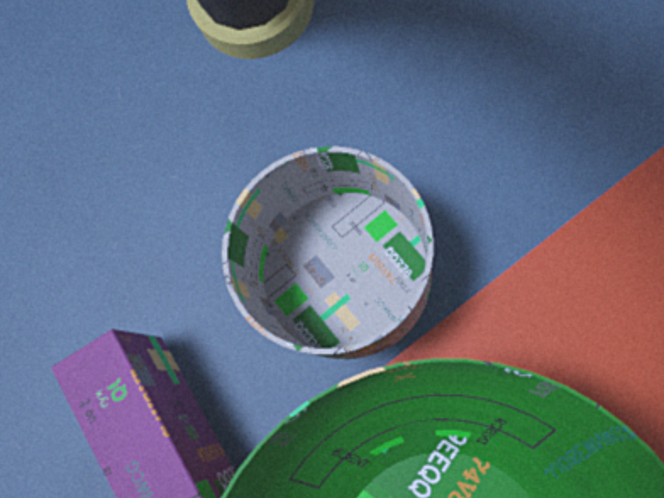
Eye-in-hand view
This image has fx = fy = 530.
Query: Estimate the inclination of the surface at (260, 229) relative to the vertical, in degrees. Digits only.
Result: 0
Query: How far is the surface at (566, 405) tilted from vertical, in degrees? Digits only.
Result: 19
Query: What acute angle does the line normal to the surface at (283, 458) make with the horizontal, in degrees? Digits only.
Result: 26
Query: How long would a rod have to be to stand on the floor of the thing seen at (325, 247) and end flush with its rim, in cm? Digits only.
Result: 6.7
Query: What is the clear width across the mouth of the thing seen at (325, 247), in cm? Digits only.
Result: 11.1
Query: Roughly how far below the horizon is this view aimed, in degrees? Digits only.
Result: 72
